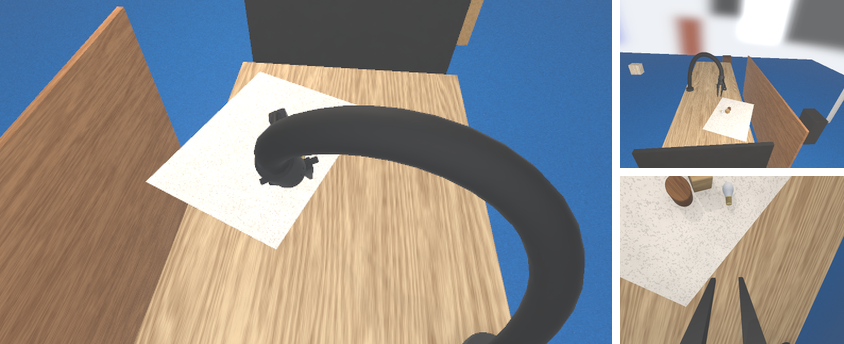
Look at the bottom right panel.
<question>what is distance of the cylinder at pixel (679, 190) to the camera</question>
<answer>13.5 centimetres.</answer>
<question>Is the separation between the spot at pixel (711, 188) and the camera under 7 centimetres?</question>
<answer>No.</answer>
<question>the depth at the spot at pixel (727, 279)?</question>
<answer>21.7 centimetres.</answer>
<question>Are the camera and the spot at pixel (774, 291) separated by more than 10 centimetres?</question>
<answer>Yes.</answer>
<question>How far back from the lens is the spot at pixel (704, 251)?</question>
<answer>18.7 centimetres.</answer>
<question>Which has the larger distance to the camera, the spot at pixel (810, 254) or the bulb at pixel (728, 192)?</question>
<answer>The spot at pixel (810, 254).</answer>
